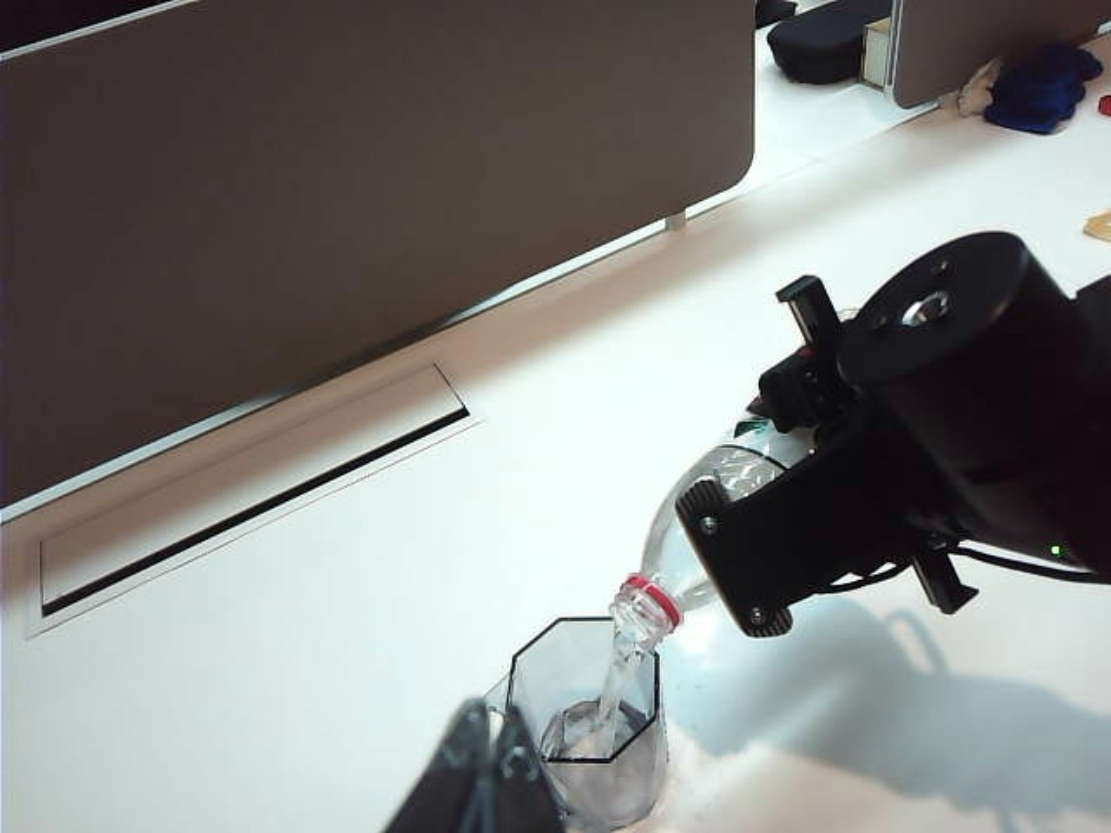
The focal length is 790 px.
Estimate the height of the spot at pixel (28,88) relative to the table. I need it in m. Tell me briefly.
Measured up from the table, the spot at pixel (28,88) is at 0.335 m.
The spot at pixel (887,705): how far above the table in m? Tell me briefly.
Measured up from the table, the spot at pixel (887,705) is at 0.000 m.
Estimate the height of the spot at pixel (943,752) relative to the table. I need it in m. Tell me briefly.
The spot at pixel (943,752) is 0.000 m above the table.
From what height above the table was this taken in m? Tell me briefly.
The lens's height over the table is 0.471 m.
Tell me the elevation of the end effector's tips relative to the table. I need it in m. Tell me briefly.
The tool tip's height over the table is 0.382 m.
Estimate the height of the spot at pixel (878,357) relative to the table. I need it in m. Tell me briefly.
Measured up from the table, the spot at pixel (878,357) is at 0.288 m.
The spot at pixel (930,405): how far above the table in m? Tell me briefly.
Measured up from the table, the spot at pixel (930,405) is at 0.284 m.
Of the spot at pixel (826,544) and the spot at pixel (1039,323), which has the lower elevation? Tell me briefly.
The one that's lower is the spot at pixel (826,544).
